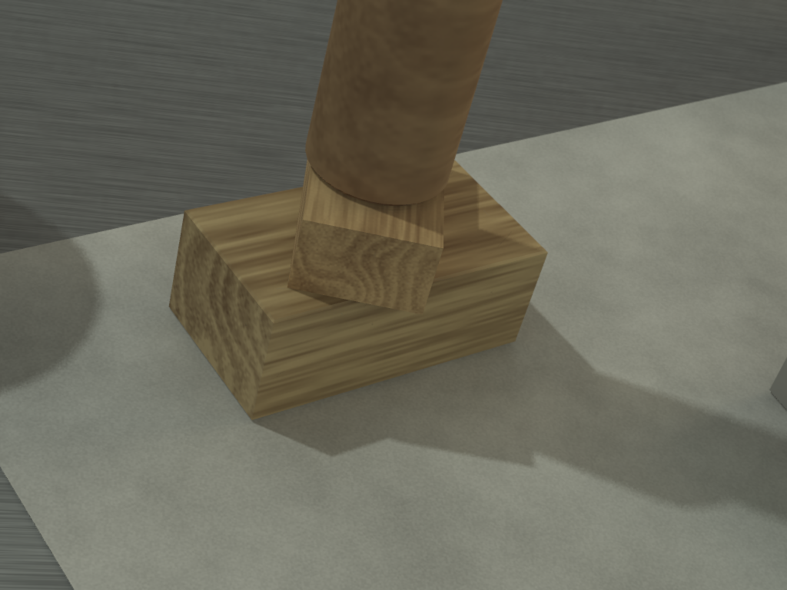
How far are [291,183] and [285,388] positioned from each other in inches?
3.95

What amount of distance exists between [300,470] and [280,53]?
0.194m

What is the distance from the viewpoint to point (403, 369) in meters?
0.370

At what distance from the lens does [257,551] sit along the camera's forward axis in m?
0.316

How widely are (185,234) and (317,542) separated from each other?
8.6 centimetres

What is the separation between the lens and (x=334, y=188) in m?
0.336

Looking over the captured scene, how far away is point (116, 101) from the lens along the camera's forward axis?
0.441 m

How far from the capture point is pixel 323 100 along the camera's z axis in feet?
1.079

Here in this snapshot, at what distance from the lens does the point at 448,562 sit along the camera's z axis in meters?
0.326

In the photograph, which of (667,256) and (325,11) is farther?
(325,11)

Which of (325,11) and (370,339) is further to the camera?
(325,11)

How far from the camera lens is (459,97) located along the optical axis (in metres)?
0.321

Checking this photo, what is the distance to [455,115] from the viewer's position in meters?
0.325

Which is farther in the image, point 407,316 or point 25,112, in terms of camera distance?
point 25,112

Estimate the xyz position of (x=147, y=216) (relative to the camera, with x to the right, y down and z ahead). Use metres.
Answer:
(-0.069, -0.022, 0.400)

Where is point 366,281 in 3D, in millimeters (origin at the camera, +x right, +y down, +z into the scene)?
(-6, -3, 335)

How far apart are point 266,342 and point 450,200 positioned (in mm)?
76
